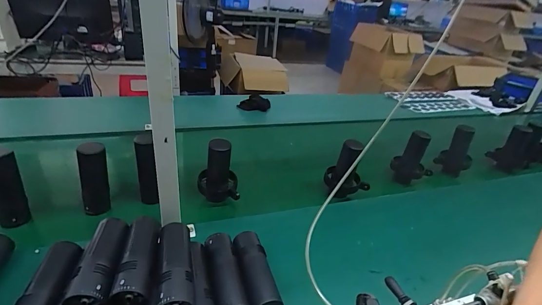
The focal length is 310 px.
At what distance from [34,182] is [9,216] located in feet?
1.80

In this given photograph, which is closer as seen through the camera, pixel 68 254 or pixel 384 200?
pixel 68 254

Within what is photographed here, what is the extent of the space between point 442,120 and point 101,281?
69.89 inches

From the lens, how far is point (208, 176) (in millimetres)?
800

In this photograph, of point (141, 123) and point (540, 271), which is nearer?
point (540, 271)

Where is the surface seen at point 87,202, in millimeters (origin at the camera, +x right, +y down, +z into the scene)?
(-415, 114, 706)

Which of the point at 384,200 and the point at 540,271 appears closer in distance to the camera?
the point at 540,271

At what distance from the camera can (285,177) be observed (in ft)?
3.19

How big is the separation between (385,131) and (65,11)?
1.91 metres

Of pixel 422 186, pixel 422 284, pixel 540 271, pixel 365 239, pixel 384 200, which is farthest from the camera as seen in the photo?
pixel 422 186

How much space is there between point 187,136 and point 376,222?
76.5 centimetres

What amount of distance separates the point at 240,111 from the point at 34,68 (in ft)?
3.77

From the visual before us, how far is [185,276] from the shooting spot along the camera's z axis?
1.594ft

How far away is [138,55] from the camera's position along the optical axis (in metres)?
1.72

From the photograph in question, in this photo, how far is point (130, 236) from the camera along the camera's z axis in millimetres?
580

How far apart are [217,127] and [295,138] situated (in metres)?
0.36

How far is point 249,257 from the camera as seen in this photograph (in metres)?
0.58

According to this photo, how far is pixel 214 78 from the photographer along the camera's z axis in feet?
8.51

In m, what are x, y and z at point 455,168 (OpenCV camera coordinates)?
(0.631, 0.054, 1.062)

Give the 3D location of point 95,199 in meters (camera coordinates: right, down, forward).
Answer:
(-0.395, 0.106, 0.703)

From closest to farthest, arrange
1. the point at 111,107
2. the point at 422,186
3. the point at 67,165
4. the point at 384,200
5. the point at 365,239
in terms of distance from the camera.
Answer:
the point at 365,239 → the point at 384,200 → the point at 422,186 → the point at 67,165 → the point at 111,107

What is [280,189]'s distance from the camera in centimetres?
93.8

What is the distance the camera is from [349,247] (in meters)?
0.70
